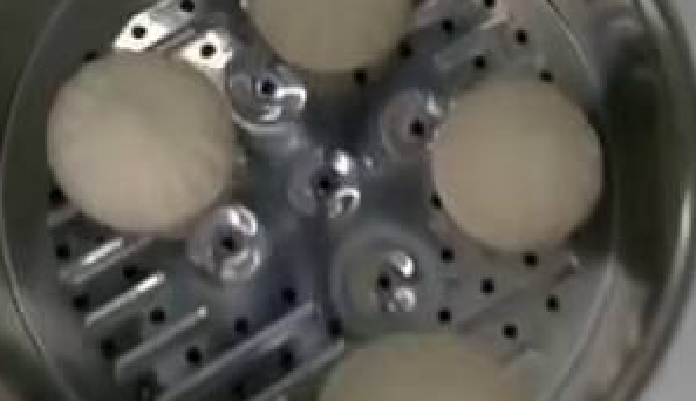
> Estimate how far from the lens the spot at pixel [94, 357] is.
Its depth is about 33.3 centimetres.
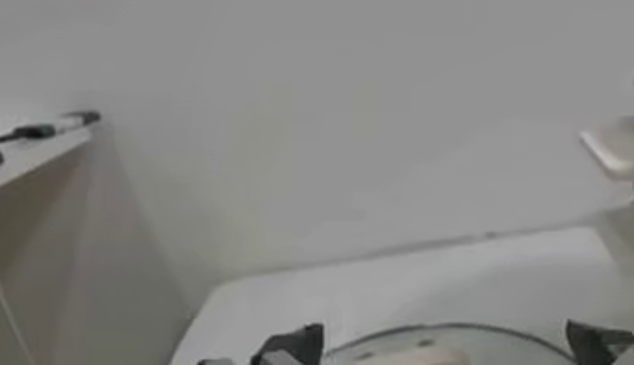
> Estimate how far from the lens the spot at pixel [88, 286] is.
Its depth is about 80.6 centimetres.
